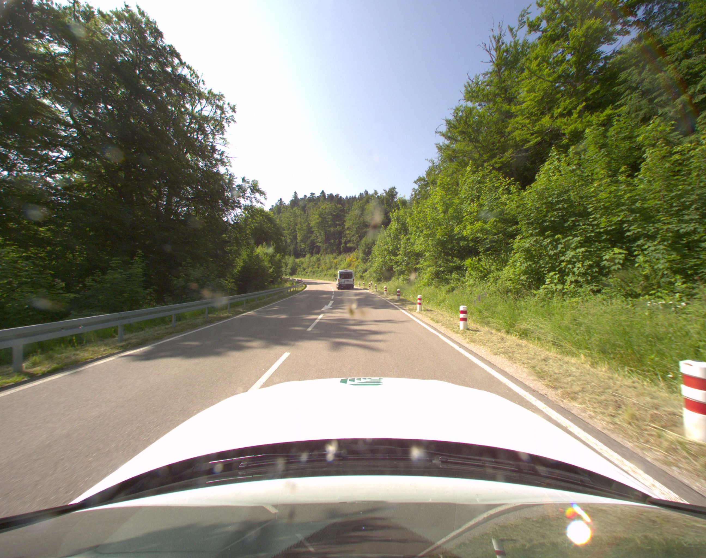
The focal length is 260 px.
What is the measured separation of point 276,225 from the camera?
217ft

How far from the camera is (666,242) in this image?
716 centimetres

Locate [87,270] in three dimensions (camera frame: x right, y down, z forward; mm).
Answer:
(-17088, -405, 16713)

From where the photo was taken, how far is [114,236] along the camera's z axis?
65.3 feet

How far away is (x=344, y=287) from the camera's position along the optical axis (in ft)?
104

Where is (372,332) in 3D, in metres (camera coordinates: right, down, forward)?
(0.42, 1.54, 7.45)

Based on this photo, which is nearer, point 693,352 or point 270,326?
point 693,352

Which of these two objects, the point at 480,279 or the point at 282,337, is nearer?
the point at 282,337

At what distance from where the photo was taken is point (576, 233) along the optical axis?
27.4 ft

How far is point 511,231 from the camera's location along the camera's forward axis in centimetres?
1286

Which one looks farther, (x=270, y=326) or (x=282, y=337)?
(x=270, y=326)

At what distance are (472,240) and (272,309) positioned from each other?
12.3 metres

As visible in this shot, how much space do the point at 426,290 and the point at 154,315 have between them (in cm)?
1409

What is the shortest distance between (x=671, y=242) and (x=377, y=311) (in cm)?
961

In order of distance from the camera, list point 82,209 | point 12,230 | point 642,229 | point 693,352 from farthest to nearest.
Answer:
point 82,209
point 12,230
point 642,229
point 693,352

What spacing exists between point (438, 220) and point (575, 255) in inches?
471

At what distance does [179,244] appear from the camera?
80.8ft

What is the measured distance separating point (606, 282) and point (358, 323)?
727cm

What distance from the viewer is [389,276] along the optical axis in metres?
35.0

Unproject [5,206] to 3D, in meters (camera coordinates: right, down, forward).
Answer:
(-17.76, -3.54, 13.32)

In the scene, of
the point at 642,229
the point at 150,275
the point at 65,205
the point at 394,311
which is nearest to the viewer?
the point at 642,229

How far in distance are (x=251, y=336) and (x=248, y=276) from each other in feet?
98.9

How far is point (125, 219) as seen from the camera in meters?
19.0
